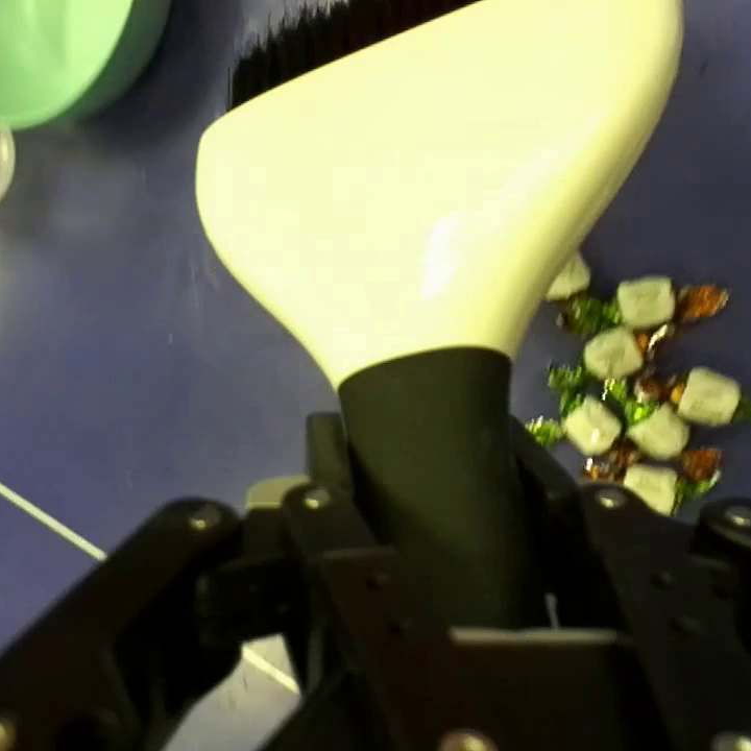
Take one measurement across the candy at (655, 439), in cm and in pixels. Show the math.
Real size: about 2.2 cm
Edge pixels: (642, 452), (679, 417)
Apparent size = sqrt((679 - 642)^2 + (452 - 417)^2) = 51 px
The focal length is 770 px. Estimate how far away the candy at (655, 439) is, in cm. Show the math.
Depth = focal length * real size / apparent size = 770 * 2.2 / 51 = 33.2 cm
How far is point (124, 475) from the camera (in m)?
0.492
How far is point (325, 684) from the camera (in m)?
0.089
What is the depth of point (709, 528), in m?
0.117
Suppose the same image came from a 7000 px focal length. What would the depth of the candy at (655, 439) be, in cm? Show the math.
Depth = focal length * real size / apparent size = 7000 * 2.2 / 51 = 302.0 cm
